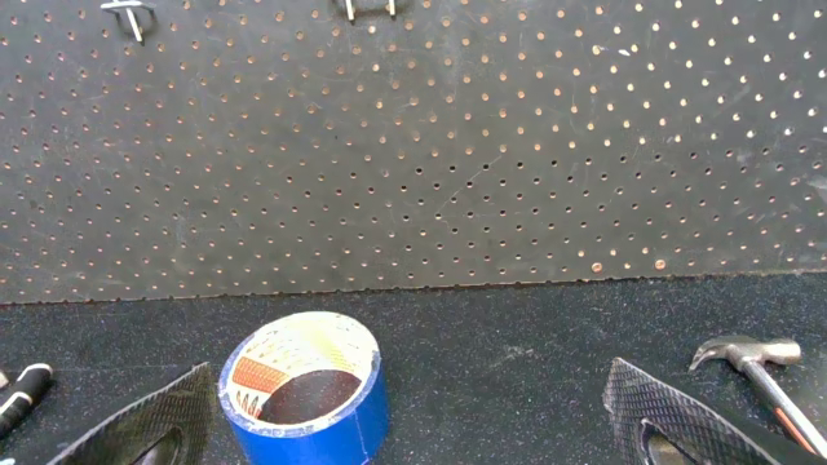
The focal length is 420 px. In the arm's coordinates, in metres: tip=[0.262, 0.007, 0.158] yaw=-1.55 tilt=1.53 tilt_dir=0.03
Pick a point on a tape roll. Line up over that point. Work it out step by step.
Tape roll: pixel (303, 398)
Spot straight below the gripper: below the image
Gap right in the image ≈ -0.090 m
Gap up in the image ≈ 0.124 m
Image right, in the arm's axes = (cos(yaw), sin(yaw)) = (cos(-1.55), sin(-1.55)) = (0.021, -1.000)
Image up, in the arm's axes = (-sin(yaw), cos(yaw)) = (1.000, 0.021)
Move = gap right * image right + gap up * image up = -0.090 * (0.021, -1.000) + 0.124 * (1.000, 0.021) = (0.122, 0.093) m
Goal = tip + move = (0.262, 0.007) + (0.122, 0.093) = (0.384, 0.100) m
Length of the move = sqrt(0.122^2 + 0.093^2) = 0.153 m
Lined up before the move (within 0.02 m)? 0.153 >= 0.02, so no
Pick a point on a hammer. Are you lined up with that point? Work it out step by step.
Hammer: pixel (744, 350)
Spot straight below the gripper: below the image
Gap right in the image ≈ 0.202 m
Gap up in the image ≈ 0.131 m
Image right, in the arm's axes = (cos(yaw), sin(yaw)) = (cos(-1.55), sin(-1.55)) = (0.021, -1.000)
Image up, in the arm's axes = (-sin(yaw), cos(yaw)) = (1.000, 0.021)
Move = gap right * image right + gap up * image up = 0.202 * (0.021, -1.000) + 0.131 * (1.000, 0.021) = (0.135, -0.199) m
Goal = tip + move = (0.262, 0.007) + (0.135, -0.199) = (0.397, -0.192) m
Length of the move = sqrt(0.135^2 + (-0.199)^2) = 0.240 m
Lined up (within 0.02 m)? 0.240 >= 0.02, so no
